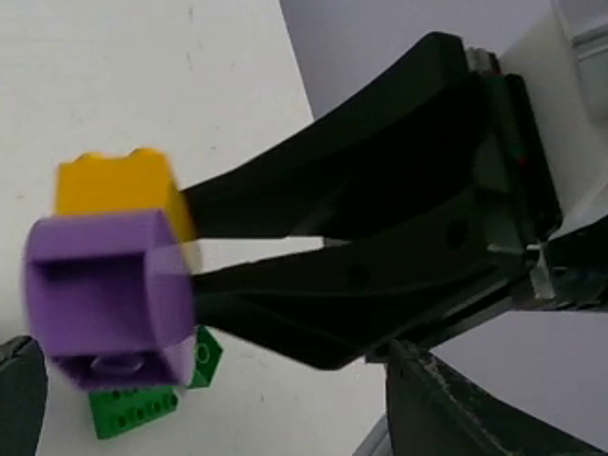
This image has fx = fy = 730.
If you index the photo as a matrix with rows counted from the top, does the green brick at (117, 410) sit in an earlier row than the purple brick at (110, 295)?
No.
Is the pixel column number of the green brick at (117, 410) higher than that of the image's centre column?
No.
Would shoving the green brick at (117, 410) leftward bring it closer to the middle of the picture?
No.
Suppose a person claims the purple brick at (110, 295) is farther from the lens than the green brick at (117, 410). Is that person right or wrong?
Wrong.
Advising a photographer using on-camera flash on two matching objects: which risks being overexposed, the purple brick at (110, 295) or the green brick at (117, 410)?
The purple brick.
